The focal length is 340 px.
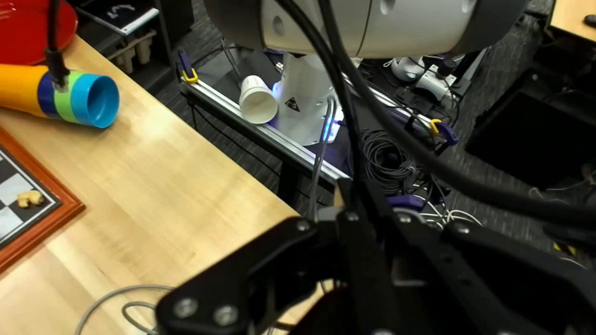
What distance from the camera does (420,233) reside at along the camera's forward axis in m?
0.117

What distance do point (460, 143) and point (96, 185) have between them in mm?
2048

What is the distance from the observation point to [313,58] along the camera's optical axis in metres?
0.600

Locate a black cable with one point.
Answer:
(332, 64)

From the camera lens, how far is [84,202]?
21.41 inches

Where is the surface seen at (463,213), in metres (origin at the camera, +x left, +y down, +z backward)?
(-0.876, 0.243, -1.812)

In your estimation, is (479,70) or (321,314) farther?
(479,70)

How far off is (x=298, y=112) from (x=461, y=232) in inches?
23.38

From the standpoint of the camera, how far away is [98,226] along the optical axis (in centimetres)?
52.6

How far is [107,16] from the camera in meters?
1.355

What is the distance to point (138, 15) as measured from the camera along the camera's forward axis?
138.7cm

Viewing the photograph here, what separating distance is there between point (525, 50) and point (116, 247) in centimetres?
322.3

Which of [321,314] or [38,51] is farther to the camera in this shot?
[38,51]

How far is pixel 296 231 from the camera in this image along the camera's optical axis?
0.115m

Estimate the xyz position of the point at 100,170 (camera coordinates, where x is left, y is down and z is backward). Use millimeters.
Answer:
(333, 5, -577)

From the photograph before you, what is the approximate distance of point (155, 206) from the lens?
555 millimetres

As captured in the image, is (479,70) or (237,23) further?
(479,70)

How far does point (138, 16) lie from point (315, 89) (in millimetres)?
1108
